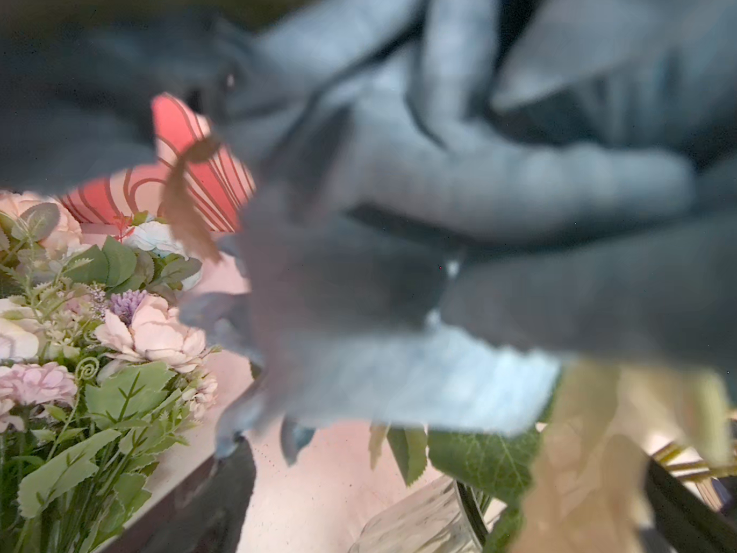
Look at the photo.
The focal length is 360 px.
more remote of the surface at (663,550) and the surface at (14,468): surface at (14,468)
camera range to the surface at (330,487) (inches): 13.4
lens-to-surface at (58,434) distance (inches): 10.0
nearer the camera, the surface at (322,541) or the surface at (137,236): surface at (322,541)
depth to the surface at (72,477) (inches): 10.0
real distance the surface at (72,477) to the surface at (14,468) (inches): 1.0
